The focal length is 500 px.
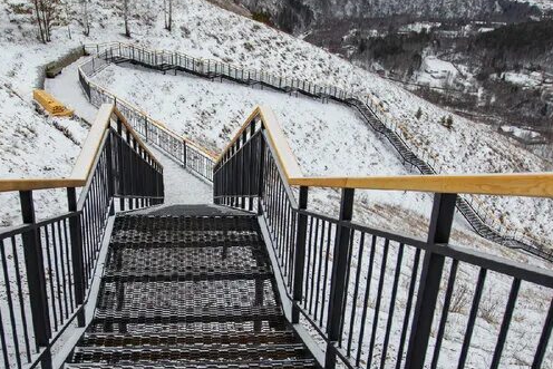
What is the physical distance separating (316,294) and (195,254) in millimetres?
2250

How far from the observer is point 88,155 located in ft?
14.4

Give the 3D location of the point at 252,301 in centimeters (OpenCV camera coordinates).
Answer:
(-28, 121, 497)

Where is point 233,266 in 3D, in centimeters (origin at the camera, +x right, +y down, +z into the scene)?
(-50, 90, 522)

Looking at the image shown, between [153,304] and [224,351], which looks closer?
[224,351]

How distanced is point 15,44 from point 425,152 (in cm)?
2228

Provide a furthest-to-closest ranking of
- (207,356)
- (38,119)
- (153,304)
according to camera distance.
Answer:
(38,119) → (153,304) → (207,356)

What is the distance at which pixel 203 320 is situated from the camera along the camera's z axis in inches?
157

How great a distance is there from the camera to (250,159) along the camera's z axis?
7513 mm

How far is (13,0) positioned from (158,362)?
30111 mm

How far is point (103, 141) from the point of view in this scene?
5.49 meters

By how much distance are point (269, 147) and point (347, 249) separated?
2.41 metres

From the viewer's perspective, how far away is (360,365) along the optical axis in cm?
294

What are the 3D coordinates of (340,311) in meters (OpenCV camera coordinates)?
(0.38, 0.84, 3.22)

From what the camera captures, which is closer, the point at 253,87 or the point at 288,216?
the point at 288,216

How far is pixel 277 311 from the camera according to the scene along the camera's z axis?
4330 mm

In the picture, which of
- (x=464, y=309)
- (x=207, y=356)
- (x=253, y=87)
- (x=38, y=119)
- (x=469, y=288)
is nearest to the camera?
(x=207, y=356)

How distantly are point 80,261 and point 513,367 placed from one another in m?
4.72

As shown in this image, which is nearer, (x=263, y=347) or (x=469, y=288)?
(x=263, y=347)

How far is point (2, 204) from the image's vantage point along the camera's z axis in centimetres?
739

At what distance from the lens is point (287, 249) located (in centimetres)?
469

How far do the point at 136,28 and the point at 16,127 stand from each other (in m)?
22.5

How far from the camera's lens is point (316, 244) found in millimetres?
3896
